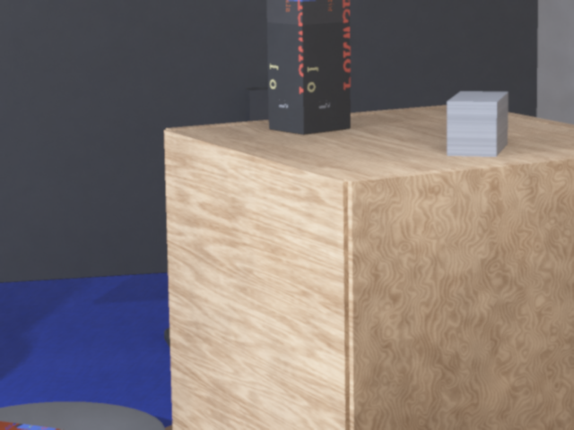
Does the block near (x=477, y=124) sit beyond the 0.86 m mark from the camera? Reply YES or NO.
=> YES
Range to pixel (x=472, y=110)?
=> 1.21 m
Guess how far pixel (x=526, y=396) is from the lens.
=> 1.20 m
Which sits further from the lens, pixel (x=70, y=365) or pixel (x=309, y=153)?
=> pixel (x=70, y=365)
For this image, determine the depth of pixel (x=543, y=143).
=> 1.26 m
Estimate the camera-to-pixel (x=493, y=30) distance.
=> 1.87 m
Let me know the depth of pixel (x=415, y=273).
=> 1.15 m
